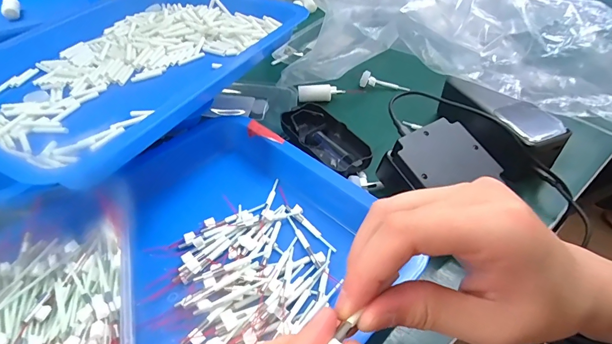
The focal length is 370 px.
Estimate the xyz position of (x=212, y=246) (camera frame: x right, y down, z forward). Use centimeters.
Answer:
(-7.8, 6.2, 31.1)

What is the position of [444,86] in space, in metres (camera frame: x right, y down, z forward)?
(0.155, -0.096, 0.416)

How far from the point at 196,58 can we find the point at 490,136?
1.032 ft

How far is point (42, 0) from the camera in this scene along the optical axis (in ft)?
1.885

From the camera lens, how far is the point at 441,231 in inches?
5.36

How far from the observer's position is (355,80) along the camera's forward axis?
0.494 m

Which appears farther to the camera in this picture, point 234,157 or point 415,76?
point 415,76

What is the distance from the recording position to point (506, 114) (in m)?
0.376

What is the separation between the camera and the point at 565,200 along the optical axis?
0.340 metres

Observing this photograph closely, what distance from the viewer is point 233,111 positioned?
0.445 meters

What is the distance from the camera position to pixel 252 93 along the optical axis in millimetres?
467

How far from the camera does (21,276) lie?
25.2 centimetres

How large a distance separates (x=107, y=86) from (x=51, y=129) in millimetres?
71

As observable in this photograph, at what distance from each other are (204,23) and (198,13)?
2.3 cm

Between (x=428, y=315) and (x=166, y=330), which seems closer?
(x=428, y=315)

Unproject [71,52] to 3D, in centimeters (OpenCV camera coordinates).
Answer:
(-26.5, -13.5, 42.0)

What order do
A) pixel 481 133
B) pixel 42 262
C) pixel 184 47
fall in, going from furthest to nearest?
pixel 184 47, pixel 481 133, pixel 42 262

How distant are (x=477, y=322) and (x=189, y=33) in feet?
1.335

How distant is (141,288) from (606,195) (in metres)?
1.185

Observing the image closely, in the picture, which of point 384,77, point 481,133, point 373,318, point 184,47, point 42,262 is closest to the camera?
point 373,318

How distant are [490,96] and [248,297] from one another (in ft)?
1.028

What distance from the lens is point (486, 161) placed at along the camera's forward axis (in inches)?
12.57

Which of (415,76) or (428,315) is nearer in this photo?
(428,315)
